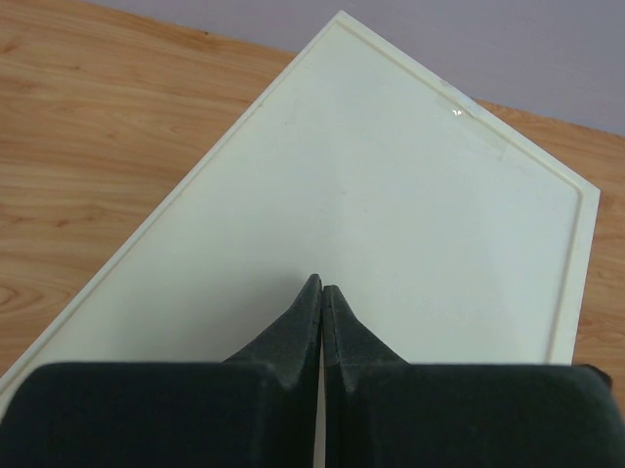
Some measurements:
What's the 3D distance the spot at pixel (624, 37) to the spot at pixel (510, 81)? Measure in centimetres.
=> 13.8 cm
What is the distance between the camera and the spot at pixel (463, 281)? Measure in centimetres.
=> Close to 17.2 cm.
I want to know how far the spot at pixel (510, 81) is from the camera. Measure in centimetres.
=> That's 57.9 cm.
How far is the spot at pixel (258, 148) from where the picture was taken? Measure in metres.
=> Approximately 0.169 m.
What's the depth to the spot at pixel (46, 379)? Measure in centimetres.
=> About 3.4 cm.
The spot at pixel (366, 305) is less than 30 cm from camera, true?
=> yes
